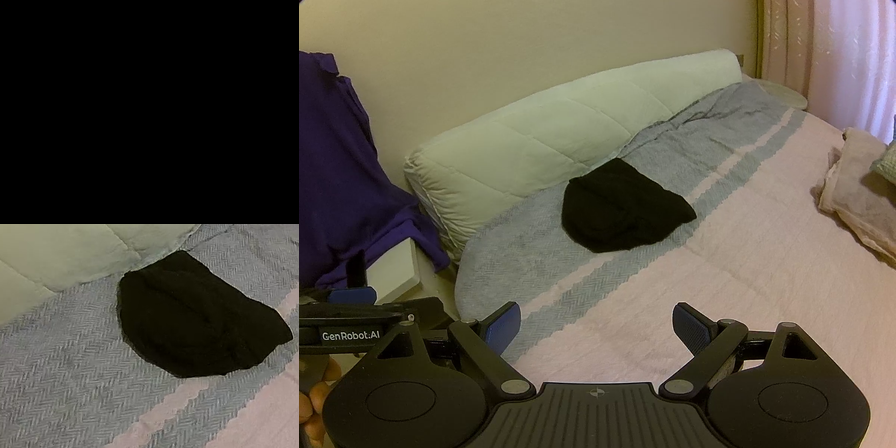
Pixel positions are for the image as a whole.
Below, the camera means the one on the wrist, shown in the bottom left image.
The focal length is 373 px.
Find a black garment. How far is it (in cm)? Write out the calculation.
Location: (198, 320)
Endpoints: (122, 278), (257, 365)
Size in the image = √((257 − 122)² + (365 − 278)²) = 161 px
Actual size ≈ 28.3 cm
Distance from the camera = focal length × actual size / size in the image = 373 × 28.3 / 161 = 65.6 cm
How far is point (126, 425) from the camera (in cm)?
47.7
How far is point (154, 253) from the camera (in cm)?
73.5
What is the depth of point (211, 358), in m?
0.570
